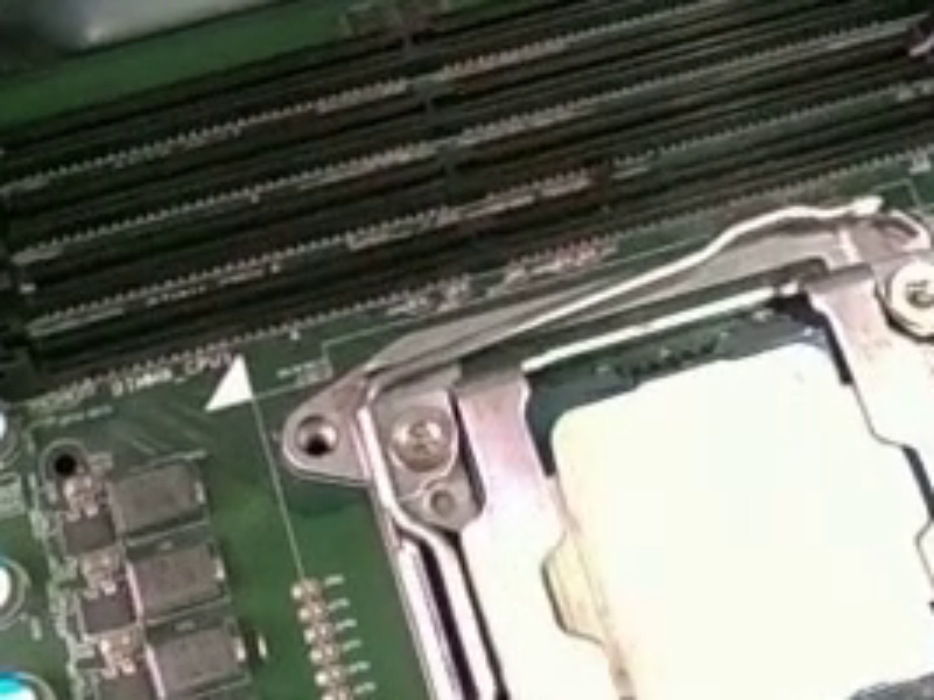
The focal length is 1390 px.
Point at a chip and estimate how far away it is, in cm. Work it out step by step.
Position in the image: (162, 495)
Edges: (113, 512), (199, 483)
Apparent size = √((199 − 113)² + (512 − 483)²) = 91 px
True size ≈ 1.1 cm
Distance from the camera = focal length × true size / apparent size = 1390 × 1.1 / 91 = 16.8 cm
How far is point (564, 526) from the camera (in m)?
0.17
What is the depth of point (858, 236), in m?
0.19
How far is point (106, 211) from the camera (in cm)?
18.6
